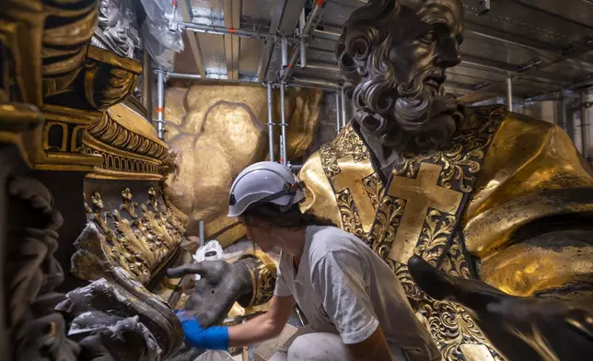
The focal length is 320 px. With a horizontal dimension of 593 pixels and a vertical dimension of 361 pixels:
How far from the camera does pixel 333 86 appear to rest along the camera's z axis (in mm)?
2510

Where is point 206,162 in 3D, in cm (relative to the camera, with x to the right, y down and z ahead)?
(-70, -14, 251)

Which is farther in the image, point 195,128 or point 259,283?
point 195,128

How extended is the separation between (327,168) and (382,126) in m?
0.26

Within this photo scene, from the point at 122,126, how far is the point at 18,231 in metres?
0.77

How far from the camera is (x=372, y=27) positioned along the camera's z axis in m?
1.03

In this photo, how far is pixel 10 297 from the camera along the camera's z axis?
29 cm

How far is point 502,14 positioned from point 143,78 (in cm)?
198

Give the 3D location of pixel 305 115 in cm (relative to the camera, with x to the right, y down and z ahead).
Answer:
(8, -58, 286)

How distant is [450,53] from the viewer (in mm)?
980

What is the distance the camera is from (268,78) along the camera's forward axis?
8.20 ft

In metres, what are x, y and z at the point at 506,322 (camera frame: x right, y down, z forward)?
(0.29, 0.19, 0.44)

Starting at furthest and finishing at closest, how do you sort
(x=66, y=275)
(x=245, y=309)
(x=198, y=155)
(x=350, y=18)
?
(x=198, y=155) → (x=245, y=309) → (x=350, y=18) → (x=66, y=275)

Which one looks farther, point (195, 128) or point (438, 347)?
point (195, 128)

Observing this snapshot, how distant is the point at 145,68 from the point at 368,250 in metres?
1.86

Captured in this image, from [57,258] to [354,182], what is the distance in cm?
88

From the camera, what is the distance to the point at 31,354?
313 millimetres

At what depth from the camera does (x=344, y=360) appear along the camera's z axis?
70 cm

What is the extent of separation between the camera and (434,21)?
3.08 feet

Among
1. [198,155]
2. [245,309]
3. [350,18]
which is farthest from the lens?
[198,155]

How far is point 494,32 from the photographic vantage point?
1.74 metres

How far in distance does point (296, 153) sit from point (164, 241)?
5.60 feet

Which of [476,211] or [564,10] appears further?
[564,10]
